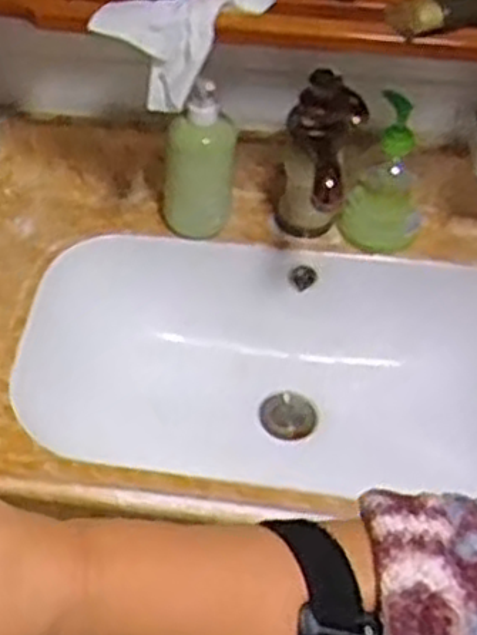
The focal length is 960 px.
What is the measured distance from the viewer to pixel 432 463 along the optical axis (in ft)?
3.675

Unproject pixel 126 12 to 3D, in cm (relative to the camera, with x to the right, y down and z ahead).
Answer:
(-10.1, -27.4, 84.6)

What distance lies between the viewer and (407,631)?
35.5 centimetres

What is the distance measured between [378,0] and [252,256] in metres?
0.317

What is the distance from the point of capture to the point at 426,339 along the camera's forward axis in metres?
1.062

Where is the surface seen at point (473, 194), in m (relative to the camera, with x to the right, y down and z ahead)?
(0.259, -0.138, 1.099)

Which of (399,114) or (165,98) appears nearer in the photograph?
(165,98)

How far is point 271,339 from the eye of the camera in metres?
1.132

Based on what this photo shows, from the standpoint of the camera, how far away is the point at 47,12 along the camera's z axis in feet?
2.879

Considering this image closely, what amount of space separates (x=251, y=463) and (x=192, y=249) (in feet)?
0.910

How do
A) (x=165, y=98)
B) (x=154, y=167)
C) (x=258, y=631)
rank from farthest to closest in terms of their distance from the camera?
(x=154, y=167) > (x=165, y=98) > (x=258, y=631)

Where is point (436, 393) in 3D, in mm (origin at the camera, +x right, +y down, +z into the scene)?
(214, 83, 1084)

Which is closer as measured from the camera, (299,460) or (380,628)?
(380,628)

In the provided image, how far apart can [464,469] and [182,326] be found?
35.3cm

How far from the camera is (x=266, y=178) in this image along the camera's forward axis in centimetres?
110.5

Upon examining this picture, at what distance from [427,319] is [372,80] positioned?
10.71 inches

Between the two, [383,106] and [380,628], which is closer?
[380,628]

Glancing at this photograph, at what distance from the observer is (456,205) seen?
1.131 metres

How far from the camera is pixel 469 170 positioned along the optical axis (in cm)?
107.3

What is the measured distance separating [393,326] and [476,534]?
2.312 feet

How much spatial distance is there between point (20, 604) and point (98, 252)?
0.816 meters

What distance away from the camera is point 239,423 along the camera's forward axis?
116.8cm

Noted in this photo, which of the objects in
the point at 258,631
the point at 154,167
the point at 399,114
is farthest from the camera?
the point at 154,167
